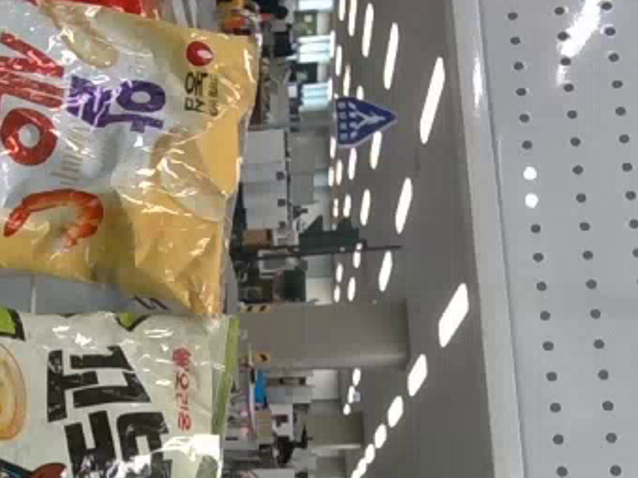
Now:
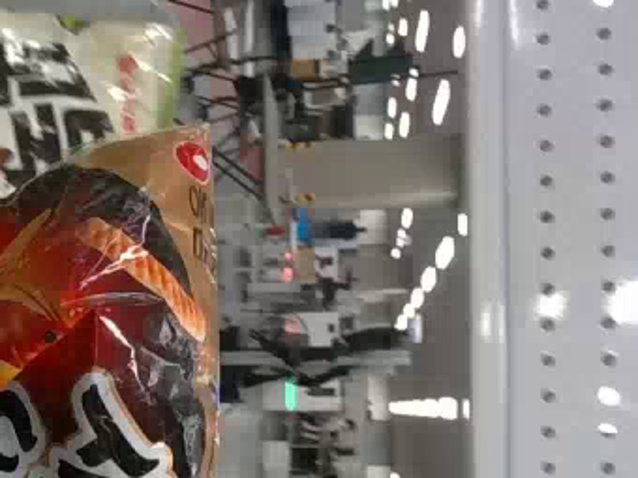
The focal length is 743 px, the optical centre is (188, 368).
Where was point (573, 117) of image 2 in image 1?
[578, 440]
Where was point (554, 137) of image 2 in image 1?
[563, 458]
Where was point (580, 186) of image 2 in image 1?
out of view
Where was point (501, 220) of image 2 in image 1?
out of view
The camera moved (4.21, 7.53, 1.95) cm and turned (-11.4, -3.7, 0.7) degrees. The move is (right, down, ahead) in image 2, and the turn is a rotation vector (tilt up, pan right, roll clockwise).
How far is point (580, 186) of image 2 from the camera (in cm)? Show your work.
Match in image 1: out of view, so can't triangulate
Depth by eye ≈ 32.7 cm
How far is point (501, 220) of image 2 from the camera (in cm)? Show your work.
Match in image 1: out of view, so can't triangulate
Depth by eye ≈ 33.2 cm
